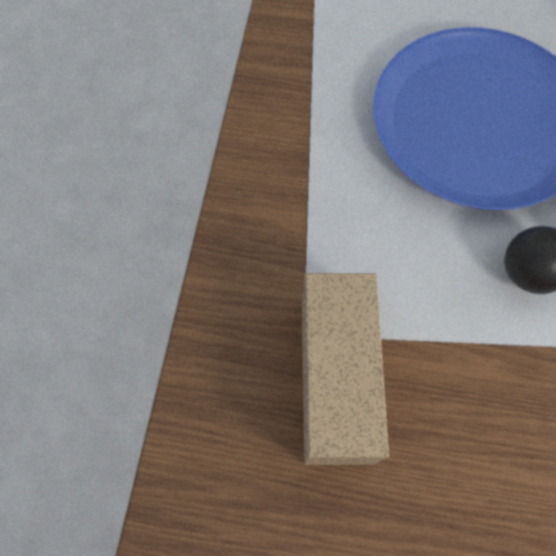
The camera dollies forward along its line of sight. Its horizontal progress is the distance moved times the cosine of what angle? 68 degrees
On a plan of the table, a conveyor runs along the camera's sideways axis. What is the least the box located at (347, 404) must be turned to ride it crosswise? 0 degrees
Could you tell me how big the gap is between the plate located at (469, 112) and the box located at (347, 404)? 8.2 cm
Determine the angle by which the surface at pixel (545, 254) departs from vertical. 68 degrees
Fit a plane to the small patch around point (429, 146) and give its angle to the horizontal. 0 degrees
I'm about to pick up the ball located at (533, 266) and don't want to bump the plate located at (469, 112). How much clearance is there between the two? 1.9 cm
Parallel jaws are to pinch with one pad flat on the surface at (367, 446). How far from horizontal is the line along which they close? 90 degrees
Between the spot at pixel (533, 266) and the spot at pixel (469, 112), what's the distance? 13.1 cm
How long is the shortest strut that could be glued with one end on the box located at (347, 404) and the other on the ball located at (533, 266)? 8.3 cm
